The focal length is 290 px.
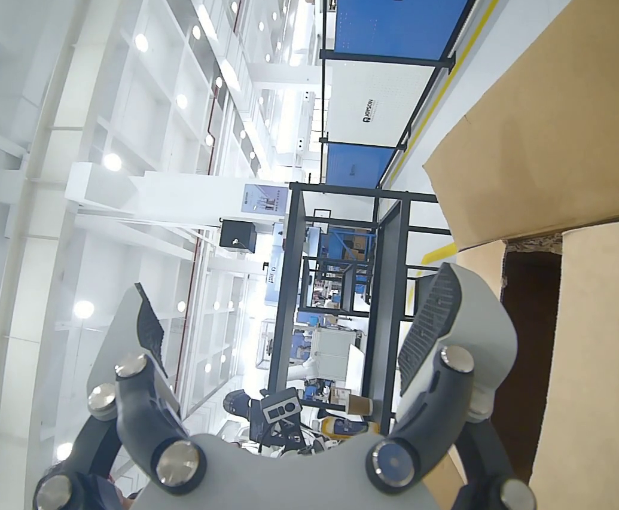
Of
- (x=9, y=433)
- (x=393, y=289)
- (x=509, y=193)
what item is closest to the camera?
(x=509, y=193)

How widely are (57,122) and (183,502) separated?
4037mm

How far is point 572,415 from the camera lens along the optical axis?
0.546 feet

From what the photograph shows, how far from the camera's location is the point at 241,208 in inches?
152.59

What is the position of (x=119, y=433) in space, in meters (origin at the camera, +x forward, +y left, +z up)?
(0.064, 0.044, -0.041)

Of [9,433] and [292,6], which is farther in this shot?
[292,6]

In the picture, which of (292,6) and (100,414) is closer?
(100,414)

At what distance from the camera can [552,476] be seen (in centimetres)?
17.2

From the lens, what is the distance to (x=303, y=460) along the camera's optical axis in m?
0.061

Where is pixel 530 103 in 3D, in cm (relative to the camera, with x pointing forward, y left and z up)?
(18.7, -14.8, 10.1)

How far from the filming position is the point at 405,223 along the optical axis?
847 millimetres

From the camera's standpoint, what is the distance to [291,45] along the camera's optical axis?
5183 mm

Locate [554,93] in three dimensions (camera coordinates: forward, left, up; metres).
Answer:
(0.167, -0.148, 0.097)

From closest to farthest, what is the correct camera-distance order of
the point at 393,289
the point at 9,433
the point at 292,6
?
the point at 393,289 → the point at 9,433 → the point at 292,6

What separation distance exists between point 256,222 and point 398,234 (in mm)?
3254

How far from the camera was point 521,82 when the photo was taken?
0.613 feet

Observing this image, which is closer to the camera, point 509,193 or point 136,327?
point 136,327

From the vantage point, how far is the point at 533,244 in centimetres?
24.5

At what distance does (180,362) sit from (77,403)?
4.795ft

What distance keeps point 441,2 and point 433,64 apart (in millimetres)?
483

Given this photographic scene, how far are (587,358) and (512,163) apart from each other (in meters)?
0.143

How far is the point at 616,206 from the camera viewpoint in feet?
0.510

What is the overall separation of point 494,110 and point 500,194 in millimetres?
70
